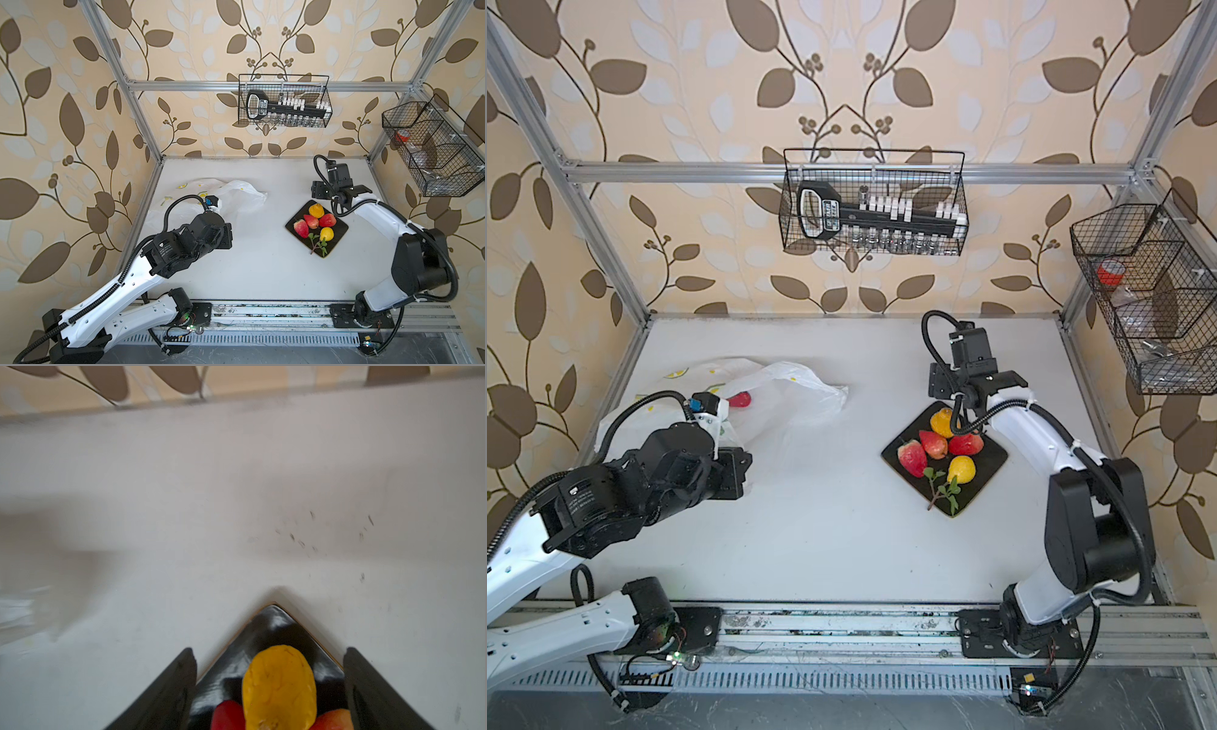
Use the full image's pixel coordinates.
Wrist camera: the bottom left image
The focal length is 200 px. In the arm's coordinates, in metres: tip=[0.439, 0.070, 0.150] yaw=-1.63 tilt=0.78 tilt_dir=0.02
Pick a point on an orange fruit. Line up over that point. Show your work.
Orange fruit: pixel (278, 684)
Where the gripper would land: (275, 634)
Offset right in the image ≈ 0.004 m
Offset up in the image ≈ -0.029 m
Image right, in the arm's axes = (cos(yaw), sin(yaw)) = (cos(-1.63), sin(-1.63)) = (-0.059, -0.998)
Image up, in the arm's axes = (-sin(yaw), cos(yaw)) = (0.998, -0.059)
Move = offset right × image right + offset up × image up = 0.004 × (-0.059, -0.998) + (-0.029) × (0.998, -0.059) = (-0.029, -0.002) m
New position = tip + move = (0.439, 0.070) + (-0.029, -0.002) = (0.410, 0.068) m
Distance to move = √((-0.029)² + (-0.002)²) = 0.029 m
Lined up before moving (within 0.02 m)? 0.029 ≥ 0.02, so no
